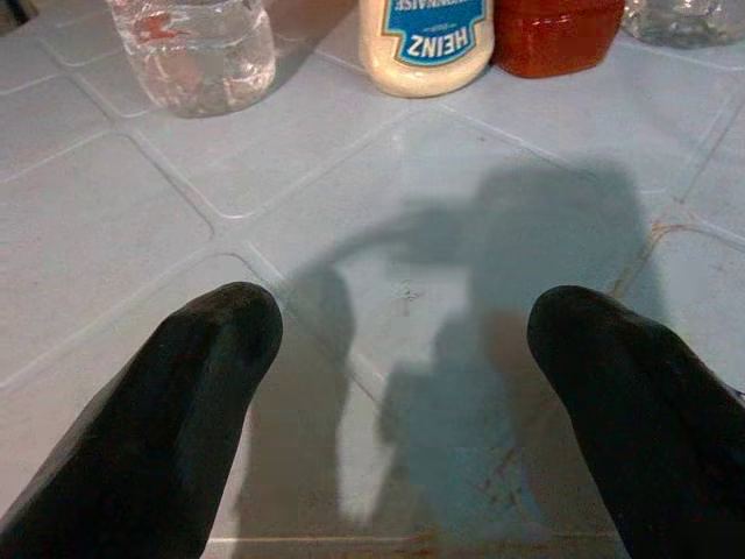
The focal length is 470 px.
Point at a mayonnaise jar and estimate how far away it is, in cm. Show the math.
Pixel: (423, 47)
Edges: (360, 48), (491, 48)
Size in the image = 491 - 360 = 131 px
Physical size ≈ 5.8 cm
Distance = focal length × physical size / size in the image = 470 × 5.8 / 131 = 20.8 cm
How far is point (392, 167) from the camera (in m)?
0.173
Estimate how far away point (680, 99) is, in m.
0.192
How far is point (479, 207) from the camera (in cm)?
15.4
